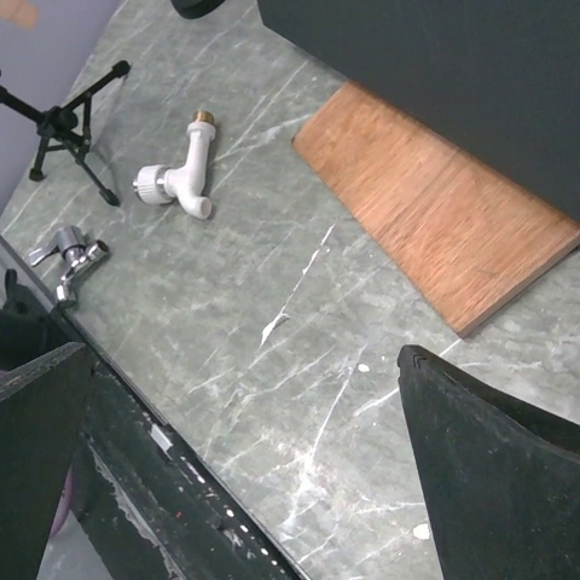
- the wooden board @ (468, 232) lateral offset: Right: 14 centimeters.
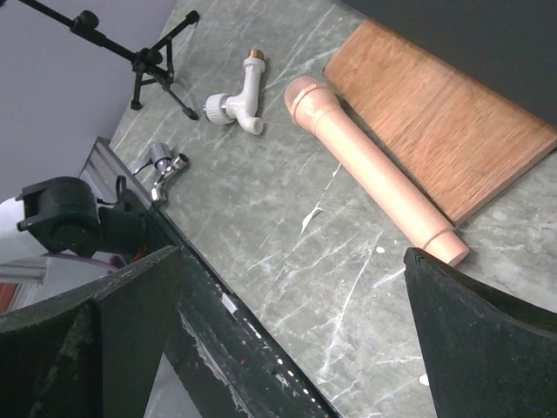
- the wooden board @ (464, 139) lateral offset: Right: 13 centimeters.
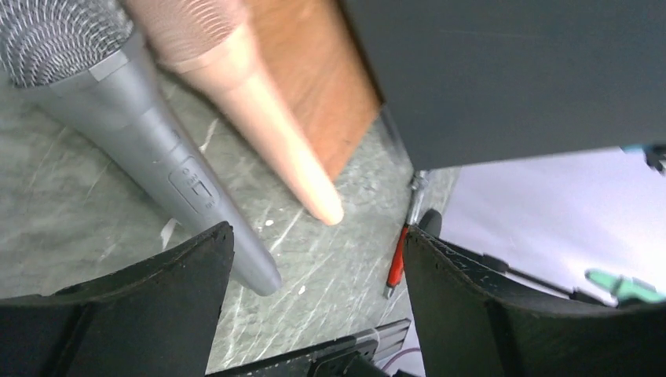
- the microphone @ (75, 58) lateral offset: Left: 8 centimeters.
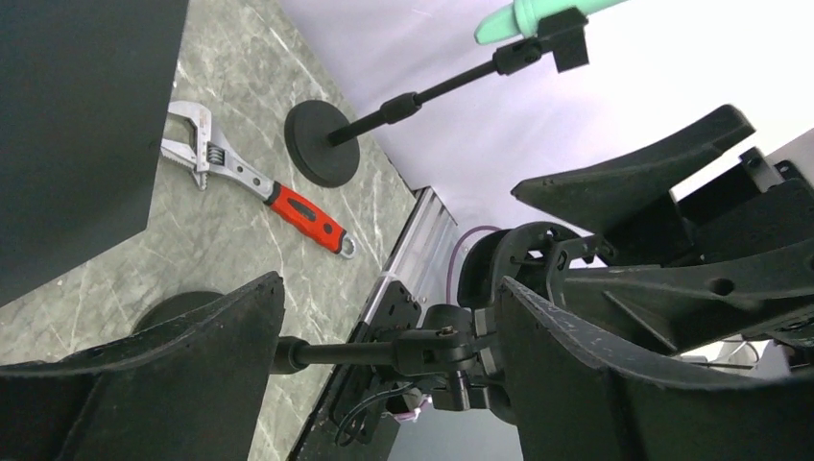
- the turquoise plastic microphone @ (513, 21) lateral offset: Right: 8 centimeters.
